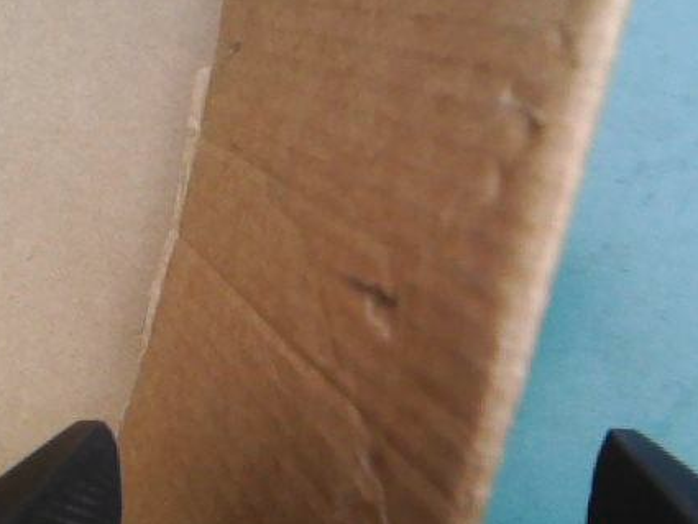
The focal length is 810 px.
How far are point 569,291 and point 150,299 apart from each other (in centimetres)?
9.7

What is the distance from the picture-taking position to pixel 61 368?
0.195 metres

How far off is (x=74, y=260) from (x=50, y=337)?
0.020m

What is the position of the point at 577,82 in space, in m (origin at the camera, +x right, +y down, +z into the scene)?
(0.022, -0.017, 0.078)

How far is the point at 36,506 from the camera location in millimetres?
93

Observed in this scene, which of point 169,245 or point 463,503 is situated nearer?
point 463,503

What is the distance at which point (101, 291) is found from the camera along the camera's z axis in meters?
0.191

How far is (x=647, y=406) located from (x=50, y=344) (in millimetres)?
141

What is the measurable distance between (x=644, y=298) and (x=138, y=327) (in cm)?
11.7

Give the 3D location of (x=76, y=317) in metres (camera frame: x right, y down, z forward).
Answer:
(-0.065, 0.013, 0.193)

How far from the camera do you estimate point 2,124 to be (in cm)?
18.7

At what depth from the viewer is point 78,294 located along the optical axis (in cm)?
19.2

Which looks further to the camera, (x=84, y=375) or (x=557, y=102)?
(x=84, y=375)

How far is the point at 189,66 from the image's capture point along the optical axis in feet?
0.598

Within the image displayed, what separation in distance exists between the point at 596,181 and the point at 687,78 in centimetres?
2.8

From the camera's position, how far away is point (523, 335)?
0.262 ft

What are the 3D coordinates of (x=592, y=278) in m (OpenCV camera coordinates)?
(0.055, 0.004, 0.183)

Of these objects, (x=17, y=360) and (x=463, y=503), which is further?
(x=17, y=360)

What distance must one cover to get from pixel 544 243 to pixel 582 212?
0.354 feet

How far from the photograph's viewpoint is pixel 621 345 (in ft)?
0.607

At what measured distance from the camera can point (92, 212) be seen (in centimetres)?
18.9
